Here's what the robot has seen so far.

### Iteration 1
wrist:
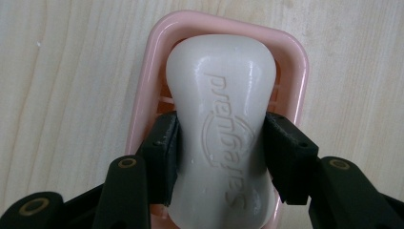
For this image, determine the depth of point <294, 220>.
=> That's 14.2 cm.
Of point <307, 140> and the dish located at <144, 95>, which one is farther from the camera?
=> The dish located at <144, 95>, I'd say.

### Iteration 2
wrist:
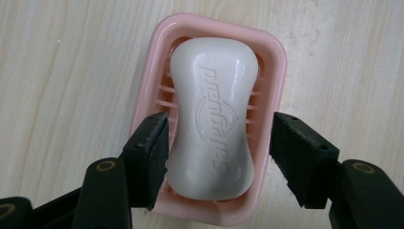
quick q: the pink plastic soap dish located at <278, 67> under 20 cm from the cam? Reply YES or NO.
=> YES
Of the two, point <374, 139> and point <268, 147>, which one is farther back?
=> Point <374, 139>, I'd say.
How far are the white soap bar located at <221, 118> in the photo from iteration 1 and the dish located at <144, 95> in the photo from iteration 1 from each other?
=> About 4.8 cm apart.

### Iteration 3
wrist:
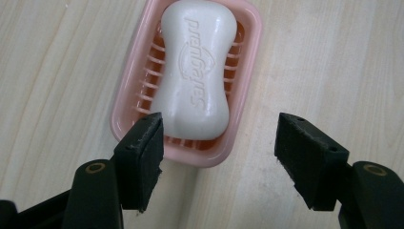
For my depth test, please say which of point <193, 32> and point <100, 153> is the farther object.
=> Point <100, 153> is more distant.
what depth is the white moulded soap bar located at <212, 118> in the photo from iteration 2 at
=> It's about 10.9 cm away.
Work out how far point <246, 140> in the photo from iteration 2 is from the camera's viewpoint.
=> Roughly 11.5 cm.

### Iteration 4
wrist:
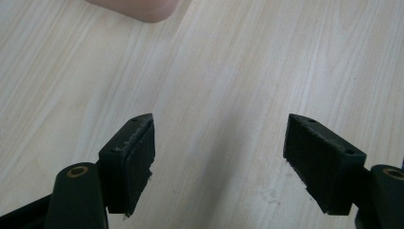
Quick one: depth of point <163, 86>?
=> Point <163, 86> sits about 15.9 cm away.
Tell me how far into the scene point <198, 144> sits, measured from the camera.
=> That's 15.3 cm.
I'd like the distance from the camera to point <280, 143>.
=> 15.4 cm from the camera.
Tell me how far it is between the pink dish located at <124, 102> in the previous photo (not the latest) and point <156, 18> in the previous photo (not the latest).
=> About 6.5 cm apart.
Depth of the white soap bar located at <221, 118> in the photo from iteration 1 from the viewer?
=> It's roughly 7.5 cm from the lens.
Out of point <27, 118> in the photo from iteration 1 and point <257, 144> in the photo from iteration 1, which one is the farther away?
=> I think point <27, 118> in the photo from iteration 1.
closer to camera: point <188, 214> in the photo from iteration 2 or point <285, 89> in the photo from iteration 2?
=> Pretty sure it's point <188, 214> in the photo from iteration 2.
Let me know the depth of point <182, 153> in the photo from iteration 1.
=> 8.2 cm, roughly.
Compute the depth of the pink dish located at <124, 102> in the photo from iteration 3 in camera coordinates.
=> I'd estimate 14.1 cm.
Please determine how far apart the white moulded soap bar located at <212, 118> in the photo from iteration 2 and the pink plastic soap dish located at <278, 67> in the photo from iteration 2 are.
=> Around 5.5 cm, point to point.
